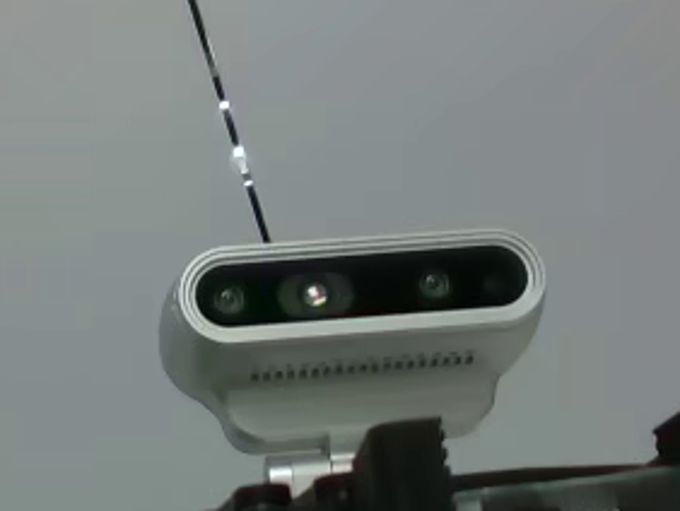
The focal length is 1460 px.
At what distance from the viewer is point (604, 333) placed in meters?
0.79

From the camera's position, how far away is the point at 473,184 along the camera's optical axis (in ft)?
2.62

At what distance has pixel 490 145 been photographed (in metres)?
0.80

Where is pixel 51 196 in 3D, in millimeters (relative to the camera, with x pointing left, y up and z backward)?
(155, 32, -784)

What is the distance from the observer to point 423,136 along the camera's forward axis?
80.0 centimetres

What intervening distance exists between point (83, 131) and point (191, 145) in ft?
0.19

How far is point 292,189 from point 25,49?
0.533 feet

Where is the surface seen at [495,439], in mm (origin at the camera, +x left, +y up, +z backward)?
(-84, -99, -785)

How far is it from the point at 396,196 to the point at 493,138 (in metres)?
0.06

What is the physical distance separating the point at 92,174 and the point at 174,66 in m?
0.07

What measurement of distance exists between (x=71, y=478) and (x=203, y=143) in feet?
0.64

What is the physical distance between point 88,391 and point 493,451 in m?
0.22

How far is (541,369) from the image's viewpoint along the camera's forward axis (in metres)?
0.79

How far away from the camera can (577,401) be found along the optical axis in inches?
31.01

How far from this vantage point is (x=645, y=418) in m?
0.79

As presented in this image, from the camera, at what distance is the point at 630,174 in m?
0.80

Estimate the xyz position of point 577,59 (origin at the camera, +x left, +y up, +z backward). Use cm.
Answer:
(-12.7, 10.5, -80.6)

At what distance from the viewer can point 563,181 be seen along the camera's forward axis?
0.80 metres
